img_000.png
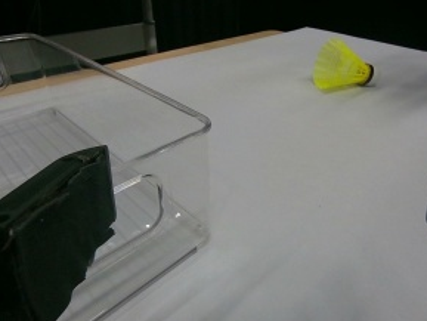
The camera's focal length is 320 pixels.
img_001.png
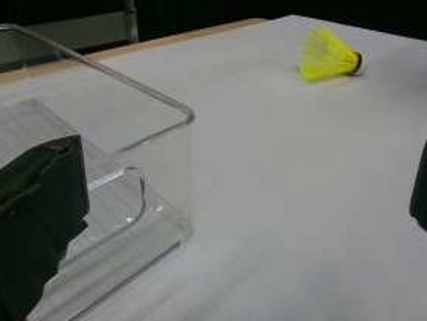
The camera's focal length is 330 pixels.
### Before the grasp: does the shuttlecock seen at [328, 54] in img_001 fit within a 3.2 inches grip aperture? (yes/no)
yes

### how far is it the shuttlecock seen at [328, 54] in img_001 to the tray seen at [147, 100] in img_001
roughly 11.1 inches

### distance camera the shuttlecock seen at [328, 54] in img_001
roughly 15.4 inches

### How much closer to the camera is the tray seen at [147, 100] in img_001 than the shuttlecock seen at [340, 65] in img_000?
8.4 inches

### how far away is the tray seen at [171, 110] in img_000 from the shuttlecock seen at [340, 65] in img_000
roughly 11.1 inches

